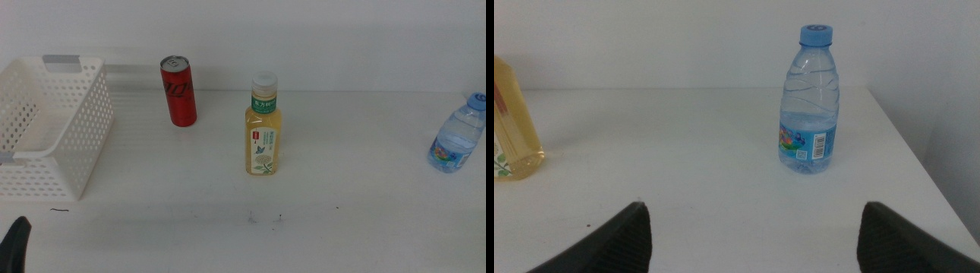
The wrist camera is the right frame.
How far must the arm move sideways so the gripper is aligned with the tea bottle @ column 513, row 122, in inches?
Left: 10.3 in.
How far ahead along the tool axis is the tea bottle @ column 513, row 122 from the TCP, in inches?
Approximately 10.7 in.
